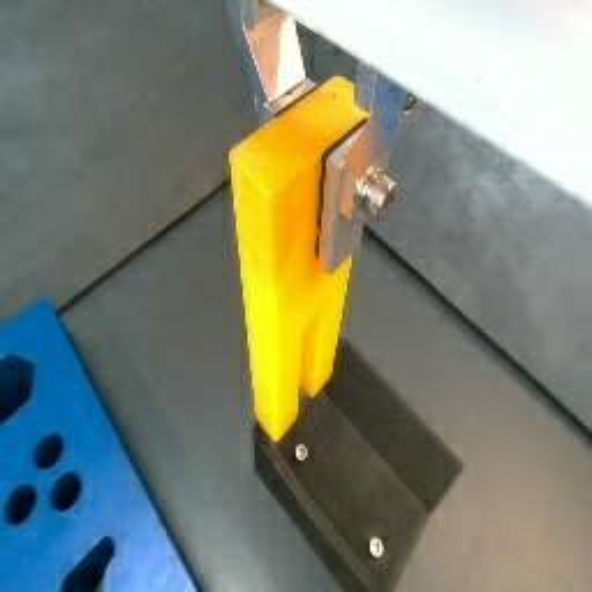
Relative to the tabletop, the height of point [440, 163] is 6.7 centimetres.
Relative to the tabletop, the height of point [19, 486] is 4.9 centimetres.
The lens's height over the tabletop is 30.2 centimetres.
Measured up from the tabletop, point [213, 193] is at 0.0 centimetres.
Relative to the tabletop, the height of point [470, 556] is 0.0 centimetres.
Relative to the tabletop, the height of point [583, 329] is 4.6 centimetres.
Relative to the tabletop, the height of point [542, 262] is 5.9 centimetres.
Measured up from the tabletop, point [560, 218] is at 8.2 centimetres.
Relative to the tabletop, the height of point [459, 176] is 6.7 centimetres.
